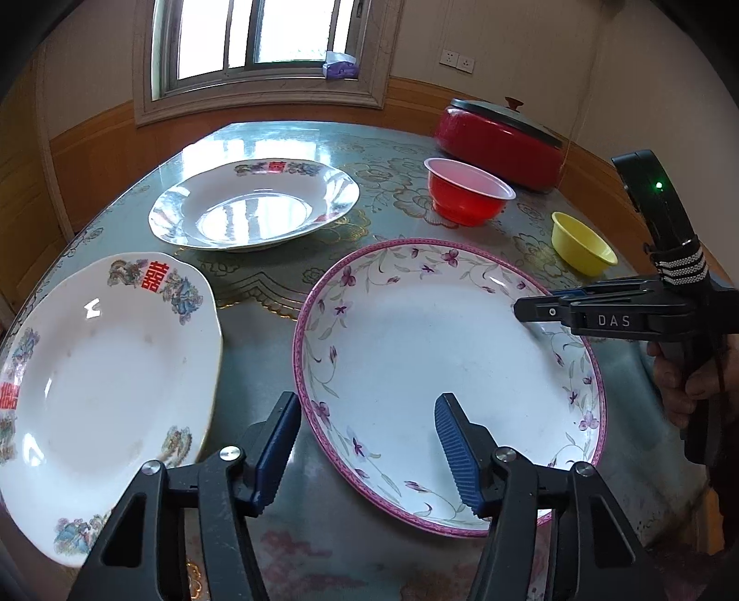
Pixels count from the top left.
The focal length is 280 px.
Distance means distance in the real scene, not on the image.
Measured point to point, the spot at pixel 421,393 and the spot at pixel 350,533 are 87 mm apart.
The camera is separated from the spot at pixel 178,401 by 105 mm.
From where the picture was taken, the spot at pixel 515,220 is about 371 mm away.
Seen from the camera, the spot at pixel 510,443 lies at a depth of 138 mm.
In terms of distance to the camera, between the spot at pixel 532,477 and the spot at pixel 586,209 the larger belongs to the spot at pixel 586,209.
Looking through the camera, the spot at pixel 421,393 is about 157 mm away.
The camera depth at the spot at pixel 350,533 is 108 mm.
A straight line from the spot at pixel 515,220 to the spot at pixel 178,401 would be 452 mm long.
